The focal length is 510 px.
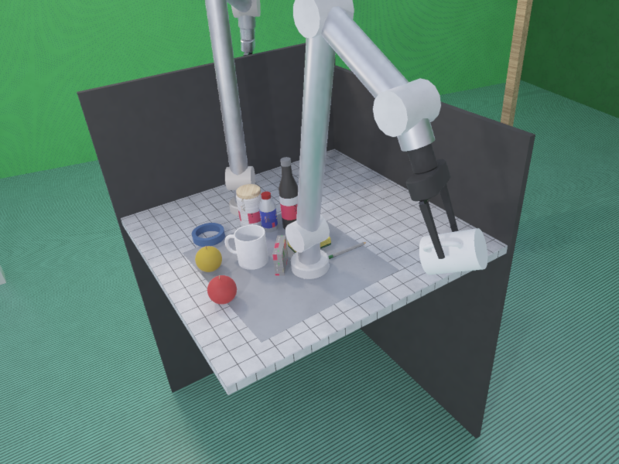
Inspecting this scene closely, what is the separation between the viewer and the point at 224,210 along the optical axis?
5.723 feet

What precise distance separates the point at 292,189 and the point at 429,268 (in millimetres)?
644

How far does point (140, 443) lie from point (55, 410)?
0.453 meters

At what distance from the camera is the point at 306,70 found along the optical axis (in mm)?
1058

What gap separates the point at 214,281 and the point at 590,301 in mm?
2043

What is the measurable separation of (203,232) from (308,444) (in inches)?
37.02

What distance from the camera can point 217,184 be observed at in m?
1.892

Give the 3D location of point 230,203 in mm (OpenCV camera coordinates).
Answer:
(-264, -94, 1713)

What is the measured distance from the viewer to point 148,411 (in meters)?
2.152

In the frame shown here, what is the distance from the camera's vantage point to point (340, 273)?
4.630 feet

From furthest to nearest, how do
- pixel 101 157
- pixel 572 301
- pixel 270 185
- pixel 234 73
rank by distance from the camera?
pixel 572 301
pixel 270 185
pixel 101 157
pixel 234 73

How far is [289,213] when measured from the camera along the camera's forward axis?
1573mm

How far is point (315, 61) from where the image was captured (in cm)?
103.3

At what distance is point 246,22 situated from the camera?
1.706 metres

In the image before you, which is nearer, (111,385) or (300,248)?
(300,248)

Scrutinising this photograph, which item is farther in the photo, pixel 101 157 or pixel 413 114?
pixel 101 157

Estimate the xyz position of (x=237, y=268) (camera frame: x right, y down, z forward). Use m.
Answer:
(-0.203, 0.104, 1.460)
